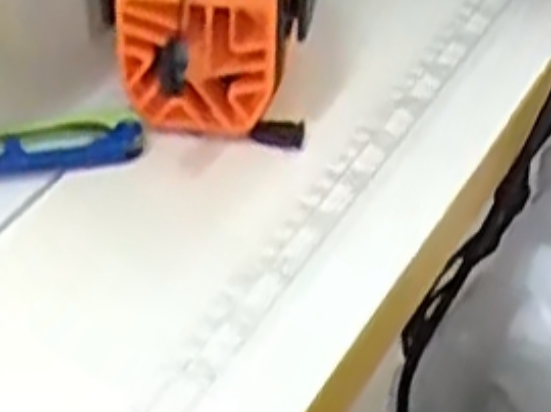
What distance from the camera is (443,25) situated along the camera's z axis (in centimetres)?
53.6

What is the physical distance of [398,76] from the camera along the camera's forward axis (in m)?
0.56

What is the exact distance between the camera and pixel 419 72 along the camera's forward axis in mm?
542

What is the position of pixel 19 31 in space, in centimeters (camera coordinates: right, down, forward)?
(-9.6, -6.6, 43.8)

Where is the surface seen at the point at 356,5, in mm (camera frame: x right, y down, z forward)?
(38, -95, 558)

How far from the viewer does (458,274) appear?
61.7 centimetres

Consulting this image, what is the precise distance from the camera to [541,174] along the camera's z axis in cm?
61.0

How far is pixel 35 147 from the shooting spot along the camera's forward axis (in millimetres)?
409

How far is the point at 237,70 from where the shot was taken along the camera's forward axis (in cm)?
40.4

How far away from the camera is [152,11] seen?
1.267ft

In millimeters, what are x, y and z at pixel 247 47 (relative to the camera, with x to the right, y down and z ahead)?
(-9, -54, 399)

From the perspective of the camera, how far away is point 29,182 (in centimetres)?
40.2

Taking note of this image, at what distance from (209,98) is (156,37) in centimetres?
3.1
